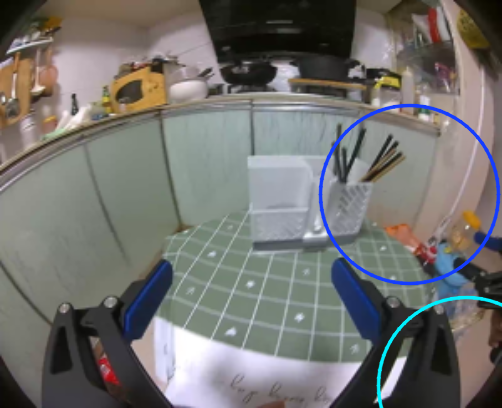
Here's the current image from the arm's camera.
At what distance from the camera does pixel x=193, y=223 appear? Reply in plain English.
The estimated depth of pixel x=193, y=223 from the camera is 110.6 cm.
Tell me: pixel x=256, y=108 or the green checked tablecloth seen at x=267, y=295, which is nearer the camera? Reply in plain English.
Of pixel x=256, y=108 and the green checked tablecloth seen at x=267, y=295, the shallower in depth is the green checked tablecloth seen at x=267, y=295.
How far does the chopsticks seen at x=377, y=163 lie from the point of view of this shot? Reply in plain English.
From the lens, the chopsticks seen at x=377, y=163 is about 29.5 cm away.
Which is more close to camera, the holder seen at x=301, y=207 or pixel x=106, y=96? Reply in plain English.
Of pixel x=106, y=96 and the holder seen at x=301, y=207, the one nearer the lens is the holder seen at x=301, y=207.
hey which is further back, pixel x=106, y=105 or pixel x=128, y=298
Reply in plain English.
Ranking pixel x=106, y=105 and pixel x=128, y=298 by depth, the farther comes out as pixel x=106, y=105.
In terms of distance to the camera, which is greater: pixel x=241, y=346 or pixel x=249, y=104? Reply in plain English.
Of pixel x=241, y=346 and pixel x=249, y=104, the one farther from the camera is pixel x=249, y=104.
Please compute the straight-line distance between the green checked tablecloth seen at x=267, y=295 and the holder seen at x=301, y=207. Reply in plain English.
The Euclidean distance from the green checked tablecloth seen at x=267, y=295 to the holder seen at x=301, y=207 measures 17.0 cm.
